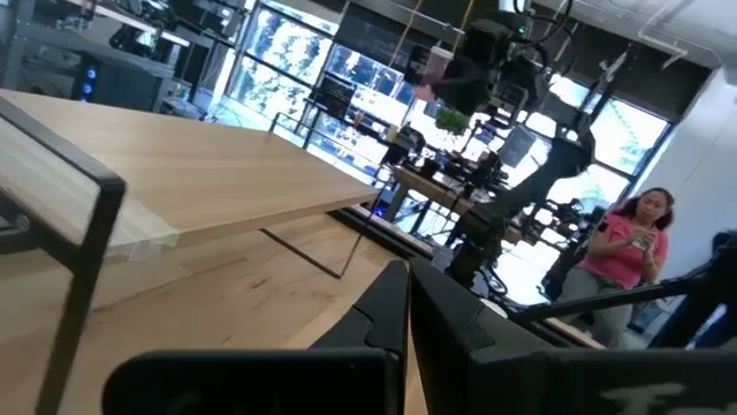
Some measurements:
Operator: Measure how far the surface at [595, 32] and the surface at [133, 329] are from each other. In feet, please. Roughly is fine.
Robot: Roughly 14 ft
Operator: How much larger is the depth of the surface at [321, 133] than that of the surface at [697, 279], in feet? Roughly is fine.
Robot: Roughly 12 ft
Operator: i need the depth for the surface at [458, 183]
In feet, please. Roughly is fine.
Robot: Roughly 7 ft
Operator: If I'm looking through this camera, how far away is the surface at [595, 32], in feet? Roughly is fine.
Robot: Roughly 12 ft
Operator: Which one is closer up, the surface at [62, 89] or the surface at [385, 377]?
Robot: The surface at [385, 377]
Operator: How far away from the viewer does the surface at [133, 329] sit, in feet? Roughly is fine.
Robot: Roughly 1 ft
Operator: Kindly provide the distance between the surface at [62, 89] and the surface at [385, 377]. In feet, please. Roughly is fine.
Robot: Roughly 12 ft
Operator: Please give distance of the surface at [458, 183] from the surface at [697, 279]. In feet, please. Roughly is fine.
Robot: Roughly 5 ft
